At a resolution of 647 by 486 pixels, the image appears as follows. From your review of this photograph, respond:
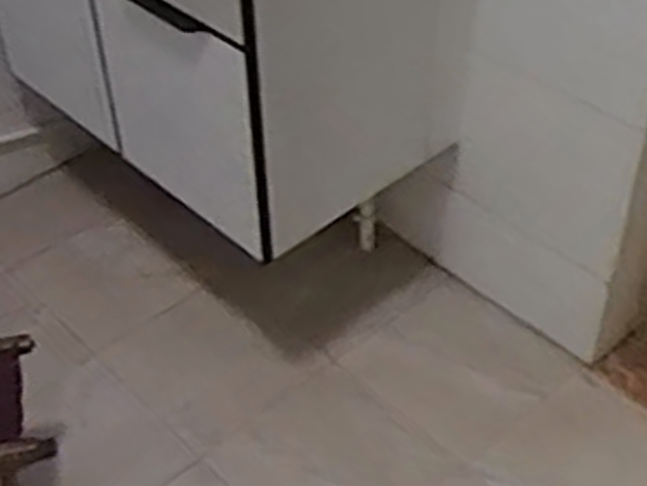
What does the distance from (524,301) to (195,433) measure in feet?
1.837

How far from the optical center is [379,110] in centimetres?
144.7

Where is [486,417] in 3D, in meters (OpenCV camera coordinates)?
(0.245, 0.263, 1.608)

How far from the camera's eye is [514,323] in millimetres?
1697

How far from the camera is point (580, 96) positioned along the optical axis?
60.91 inches

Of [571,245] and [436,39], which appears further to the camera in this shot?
[571,245]

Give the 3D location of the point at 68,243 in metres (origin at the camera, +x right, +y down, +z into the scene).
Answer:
(-0.447, 0.002, 1.816)

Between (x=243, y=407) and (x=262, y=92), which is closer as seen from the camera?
(x=262, y=92)

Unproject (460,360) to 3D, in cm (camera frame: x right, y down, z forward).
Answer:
(21.5, 18.4, 167.4)

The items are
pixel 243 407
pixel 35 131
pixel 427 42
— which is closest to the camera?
pixel 427 42

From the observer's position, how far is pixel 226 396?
5.291 feet

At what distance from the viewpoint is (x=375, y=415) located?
1.612 m

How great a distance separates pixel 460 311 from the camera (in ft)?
5.608

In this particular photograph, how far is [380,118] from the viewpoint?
4.785 ft

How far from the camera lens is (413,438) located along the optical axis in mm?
1581

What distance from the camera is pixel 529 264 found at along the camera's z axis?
1.673 metres

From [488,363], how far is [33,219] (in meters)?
0.817

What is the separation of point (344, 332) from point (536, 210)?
36.0 cm

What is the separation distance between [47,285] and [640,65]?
3.305 feet

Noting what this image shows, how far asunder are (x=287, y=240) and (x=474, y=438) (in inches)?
16.28

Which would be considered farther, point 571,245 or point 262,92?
point 571,245

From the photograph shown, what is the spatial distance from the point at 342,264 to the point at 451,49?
0.440 metres

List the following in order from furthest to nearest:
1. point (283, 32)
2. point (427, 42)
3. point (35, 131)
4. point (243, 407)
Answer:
point (35, 131) → point (243, 407) → point (427, 42) → point (283, 32)
